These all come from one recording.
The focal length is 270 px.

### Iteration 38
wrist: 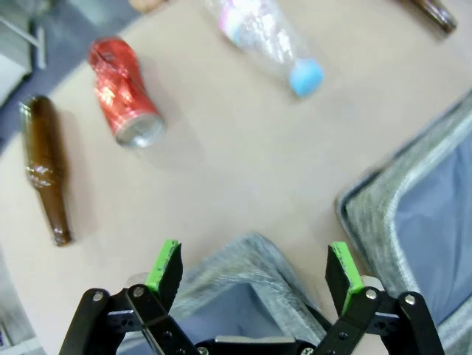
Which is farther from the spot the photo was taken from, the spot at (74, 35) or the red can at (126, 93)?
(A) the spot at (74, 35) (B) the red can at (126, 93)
(A) the spot at (74, 35)

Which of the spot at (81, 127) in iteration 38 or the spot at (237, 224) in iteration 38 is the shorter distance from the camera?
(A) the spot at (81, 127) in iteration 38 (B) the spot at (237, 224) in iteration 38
(B) the spot at (237, 224) in iteration 38


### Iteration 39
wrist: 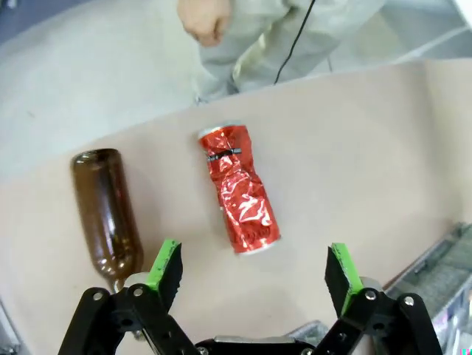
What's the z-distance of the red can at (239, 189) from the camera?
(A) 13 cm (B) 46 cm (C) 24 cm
(C) 24 cm

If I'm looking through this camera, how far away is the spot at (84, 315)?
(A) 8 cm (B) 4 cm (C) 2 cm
(A) 8 cm

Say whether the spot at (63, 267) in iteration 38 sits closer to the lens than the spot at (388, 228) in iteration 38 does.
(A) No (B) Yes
(A) No

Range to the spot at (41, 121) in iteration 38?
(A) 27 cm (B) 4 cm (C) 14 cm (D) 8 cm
(A) 27 cm


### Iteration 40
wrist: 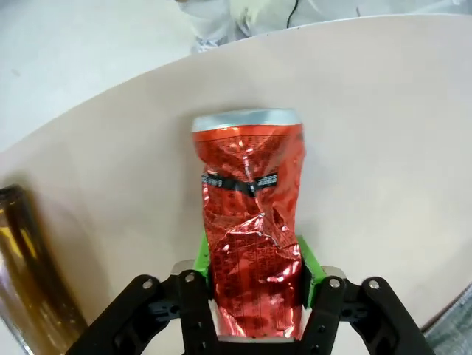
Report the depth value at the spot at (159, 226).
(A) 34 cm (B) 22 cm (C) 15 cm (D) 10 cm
(C) 15 cm

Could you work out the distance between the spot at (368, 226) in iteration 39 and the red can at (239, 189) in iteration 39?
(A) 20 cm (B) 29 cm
(A) 20 cm

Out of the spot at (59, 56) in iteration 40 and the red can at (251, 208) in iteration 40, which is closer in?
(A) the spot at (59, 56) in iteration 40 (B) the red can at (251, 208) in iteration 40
(B) the red can at (251, 208) in iteration 40


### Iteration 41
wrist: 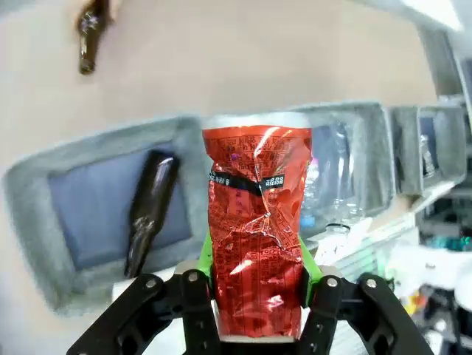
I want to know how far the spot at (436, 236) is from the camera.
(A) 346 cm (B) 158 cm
(B) 158 cm

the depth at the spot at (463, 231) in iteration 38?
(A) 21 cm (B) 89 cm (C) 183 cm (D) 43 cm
(A) 21 cm


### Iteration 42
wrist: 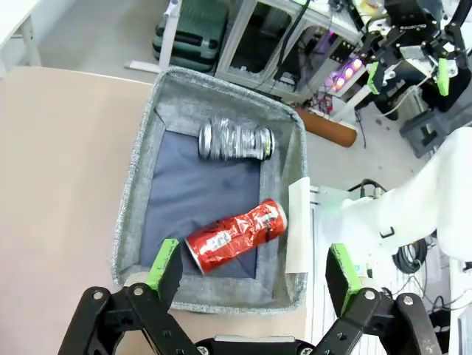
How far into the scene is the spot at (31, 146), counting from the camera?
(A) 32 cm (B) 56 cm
(A) 32 cm

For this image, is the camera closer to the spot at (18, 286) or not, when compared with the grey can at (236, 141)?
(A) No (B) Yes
(B) Yes

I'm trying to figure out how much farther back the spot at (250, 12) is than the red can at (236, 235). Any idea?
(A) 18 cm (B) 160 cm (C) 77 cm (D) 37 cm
(C) 77 cm

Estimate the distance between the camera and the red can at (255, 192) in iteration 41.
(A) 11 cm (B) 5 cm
(A) 11 cm

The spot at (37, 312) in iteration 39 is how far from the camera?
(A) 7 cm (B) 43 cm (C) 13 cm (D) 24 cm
(D) 24 cm

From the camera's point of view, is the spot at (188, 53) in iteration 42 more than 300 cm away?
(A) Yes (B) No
(B) No

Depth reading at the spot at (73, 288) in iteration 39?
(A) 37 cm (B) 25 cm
(B) 25 cm

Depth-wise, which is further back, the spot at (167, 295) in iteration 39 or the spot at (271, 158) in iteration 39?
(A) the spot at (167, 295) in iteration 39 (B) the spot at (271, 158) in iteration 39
(B) the spot at (271, 158) in iteration 39

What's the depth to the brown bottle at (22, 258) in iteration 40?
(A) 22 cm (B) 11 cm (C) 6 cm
(B) 11 cm

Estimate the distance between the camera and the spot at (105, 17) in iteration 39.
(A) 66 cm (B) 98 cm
(B) 98 cm

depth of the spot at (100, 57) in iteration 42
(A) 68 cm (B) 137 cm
(B) 137 cm

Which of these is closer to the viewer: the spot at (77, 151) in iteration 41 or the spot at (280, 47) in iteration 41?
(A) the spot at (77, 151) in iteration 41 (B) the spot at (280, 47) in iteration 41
(A) the spot at (77, 151) in iteration 41

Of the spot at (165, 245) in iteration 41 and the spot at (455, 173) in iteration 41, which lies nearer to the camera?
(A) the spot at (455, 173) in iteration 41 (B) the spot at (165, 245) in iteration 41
(B) the spot at (165, 245) in iteration 41

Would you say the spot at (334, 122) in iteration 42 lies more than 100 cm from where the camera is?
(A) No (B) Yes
(B) Yes

